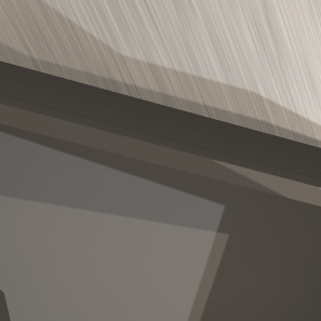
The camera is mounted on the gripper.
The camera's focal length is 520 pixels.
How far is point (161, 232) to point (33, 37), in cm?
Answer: ~6cm
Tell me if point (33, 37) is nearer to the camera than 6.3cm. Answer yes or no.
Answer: No.
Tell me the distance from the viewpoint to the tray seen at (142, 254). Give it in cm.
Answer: 14cm from the camera.
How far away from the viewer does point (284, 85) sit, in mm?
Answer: Roughly 121mm.
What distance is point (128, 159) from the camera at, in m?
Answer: I'd say 0.13m.
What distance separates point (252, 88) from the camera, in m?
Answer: 0.12m or so.
